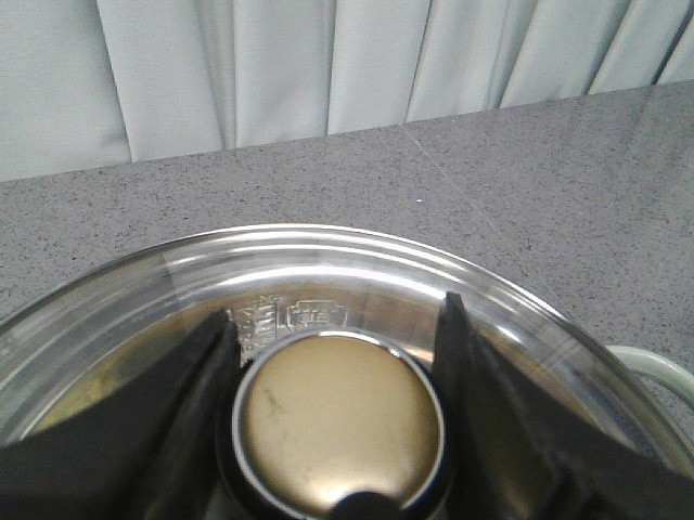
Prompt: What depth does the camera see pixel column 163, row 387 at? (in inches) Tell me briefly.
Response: Pixel column 163, row 387 sits 3.4 in from the camera.

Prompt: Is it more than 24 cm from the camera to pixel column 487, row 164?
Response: yes

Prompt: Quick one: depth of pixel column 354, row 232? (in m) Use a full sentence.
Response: The z-distance from the camera to pixel column 354, row 232 is 0.212 m.

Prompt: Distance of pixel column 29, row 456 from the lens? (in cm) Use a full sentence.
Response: The camera is separated from pixel column 29, row 456 by 6.7 cm.

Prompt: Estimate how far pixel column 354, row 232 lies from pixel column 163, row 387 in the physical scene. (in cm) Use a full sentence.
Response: The actual distance between pixel column 163, row 387 and pixel column 354, row 232 is close to 13.3 cm.

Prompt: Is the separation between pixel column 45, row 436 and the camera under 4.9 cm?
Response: no

